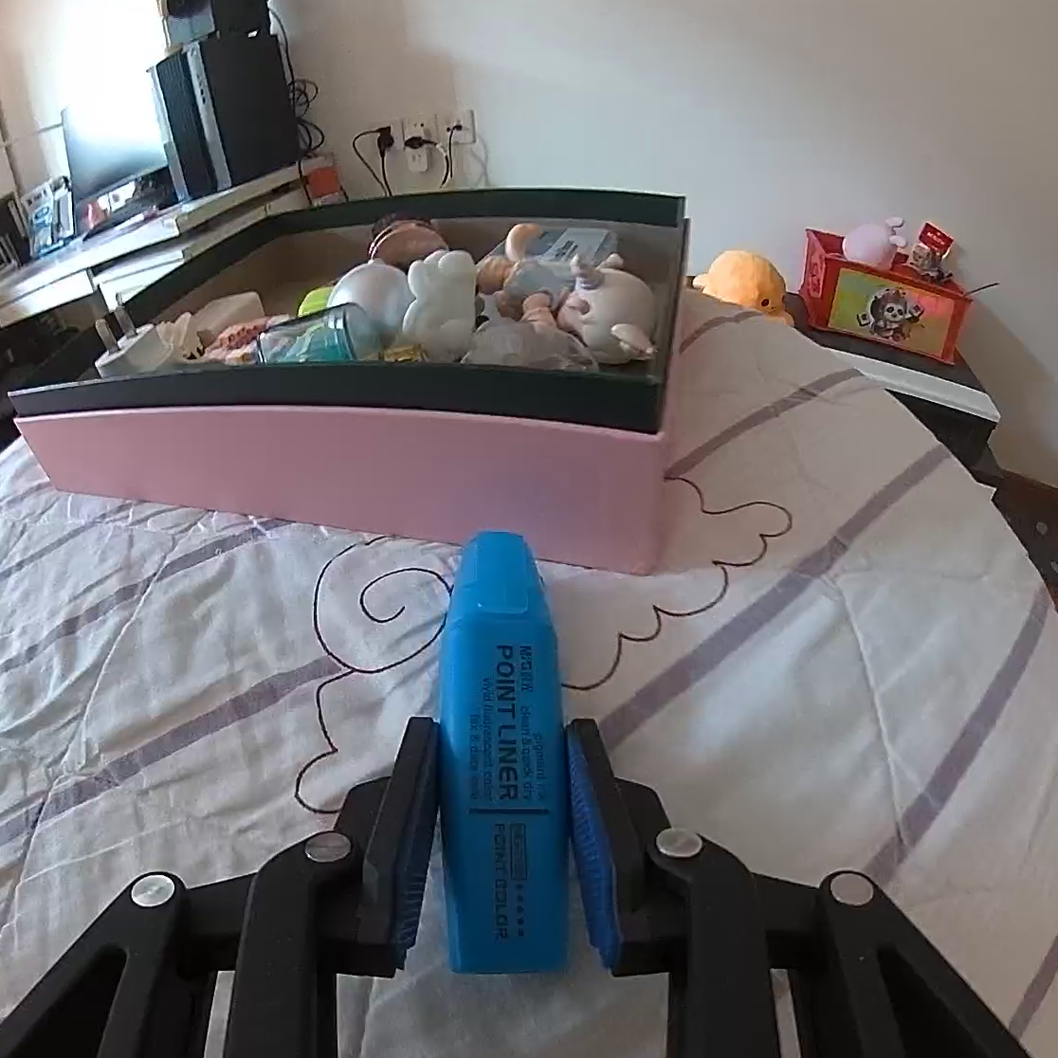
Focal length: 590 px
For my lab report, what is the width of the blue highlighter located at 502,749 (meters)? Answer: 0.023 metres.
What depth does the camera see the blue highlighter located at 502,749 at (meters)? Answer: 0.104 metres.
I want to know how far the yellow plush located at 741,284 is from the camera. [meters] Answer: 0.855 metres.
